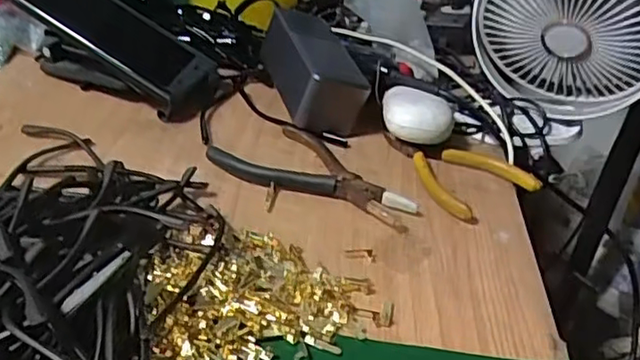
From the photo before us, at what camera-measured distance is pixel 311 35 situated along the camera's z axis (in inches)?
21.26

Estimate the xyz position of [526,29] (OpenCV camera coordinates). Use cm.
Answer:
(17.2, -12.5, 52.6)

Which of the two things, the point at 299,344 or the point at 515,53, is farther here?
the point at 515,53

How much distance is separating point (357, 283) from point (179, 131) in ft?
0.71

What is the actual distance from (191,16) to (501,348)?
18.42 inches

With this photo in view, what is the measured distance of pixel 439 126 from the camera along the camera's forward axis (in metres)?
0.48

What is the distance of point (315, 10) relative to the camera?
0.69m

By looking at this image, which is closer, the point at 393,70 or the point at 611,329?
the point at 393,70

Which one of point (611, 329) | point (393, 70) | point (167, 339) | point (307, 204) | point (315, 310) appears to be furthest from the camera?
point (611, 329)

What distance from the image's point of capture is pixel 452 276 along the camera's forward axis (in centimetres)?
38.3

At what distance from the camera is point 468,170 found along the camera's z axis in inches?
19.06

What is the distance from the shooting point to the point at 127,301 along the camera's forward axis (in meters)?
0.31

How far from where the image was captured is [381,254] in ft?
1.28

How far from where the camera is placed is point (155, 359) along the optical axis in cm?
29.8

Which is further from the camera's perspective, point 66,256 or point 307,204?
point 307,204

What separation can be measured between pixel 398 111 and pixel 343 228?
122 mm

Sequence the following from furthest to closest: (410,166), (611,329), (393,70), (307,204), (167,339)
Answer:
(611,329) → (393,70) → (410,166) → (307,204) → (167,339)

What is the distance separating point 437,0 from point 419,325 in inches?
22.77

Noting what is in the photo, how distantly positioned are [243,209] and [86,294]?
13.7 cm

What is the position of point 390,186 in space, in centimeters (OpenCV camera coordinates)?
(5.2, 0.5, 45.9)

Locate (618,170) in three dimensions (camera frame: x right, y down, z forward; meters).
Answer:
(0.545, -0.017, 1.150)

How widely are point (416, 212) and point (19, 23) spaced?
0.42m

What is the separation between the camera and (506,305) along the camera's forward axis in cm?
36.6
